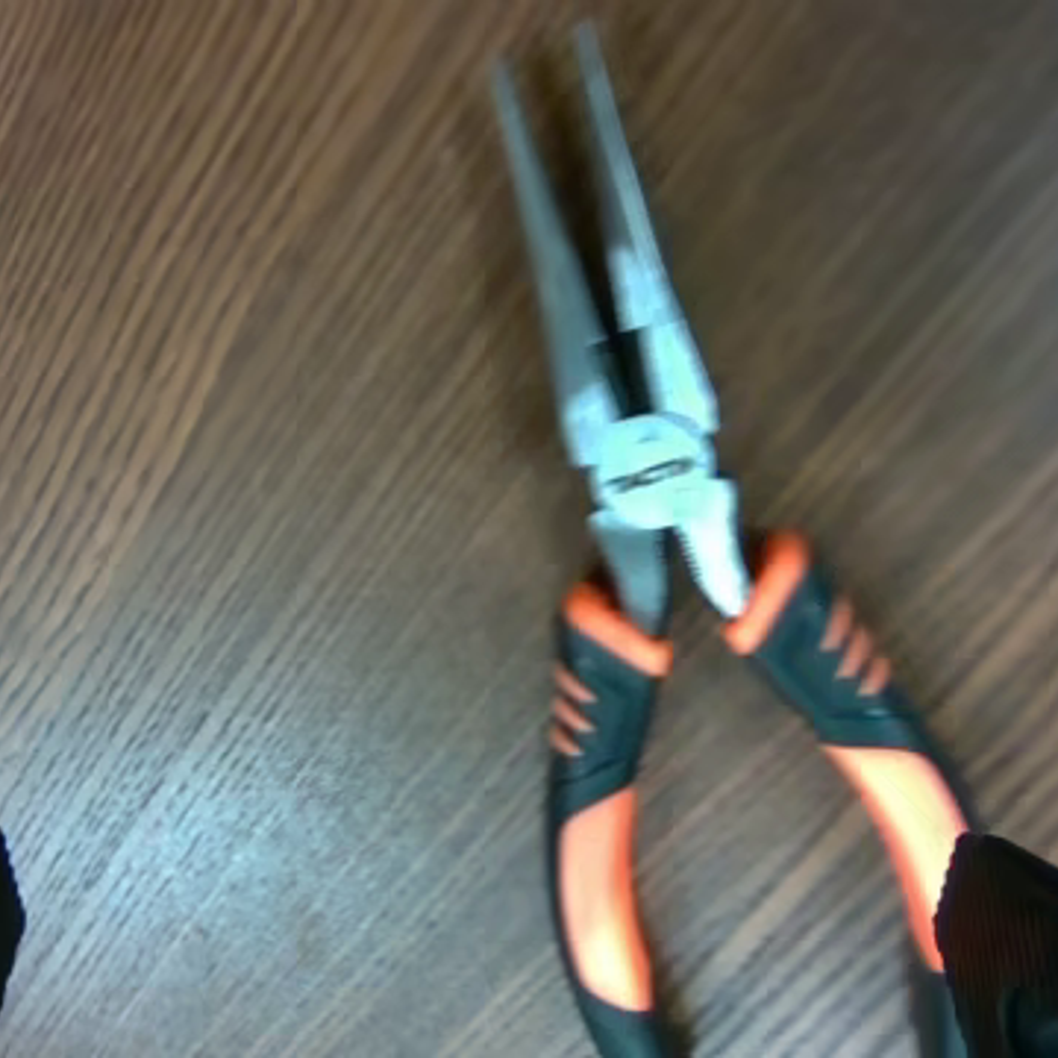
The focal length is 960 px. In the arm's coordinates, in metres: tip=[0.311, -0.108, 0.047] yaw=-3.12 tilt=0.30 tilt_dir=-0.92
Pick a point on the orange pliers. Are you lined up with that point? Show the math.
Orange pliers: at (639, 409)
Where the gripper would land: (545, 674)
Offset right in the picture ~ 0.013 m
Offset up in the picture ~ 0.044 m
Picture right, in the arm's axes = (cos(yaw), sin(yaw)) = (cos(-3.12), sin(-3.12)) = (-1.000, -0.022)
Picture up, in the arm's axes = (-sin(yaw), cos(yaw)) = (0.022, -1.000)
Move = offset right * picture right + offset up * picture up = 0.013 * (-1.000, -0.022) + 0.044 * (0.022, -1.000) = (-0.012, -0.044) m
New position = tip + move = (0.311, -0.108) + (-0.012, -0.044) = (0.299, -0.152) m
Distance to move = sqrt((-0.012)**2 + (-0.044)**2) = 0.046 m
Lined up (within 0.02 m)? 0.046 >= 0.02, so no
